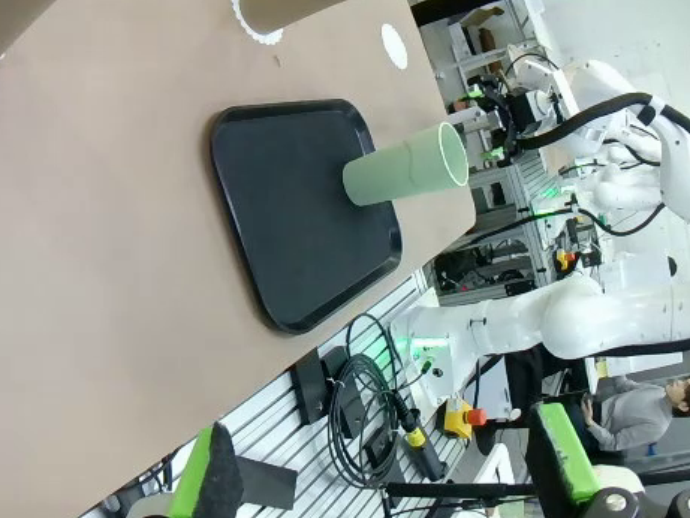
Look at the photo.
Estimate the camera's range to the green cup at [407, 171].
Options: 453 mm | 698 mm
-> 698 mm
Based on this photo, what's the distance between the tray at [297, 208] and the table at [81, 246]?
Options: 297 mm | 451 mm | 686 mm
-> 297 mm
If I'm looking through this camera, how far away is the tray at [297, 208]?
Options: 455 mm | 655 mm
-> 655 mm
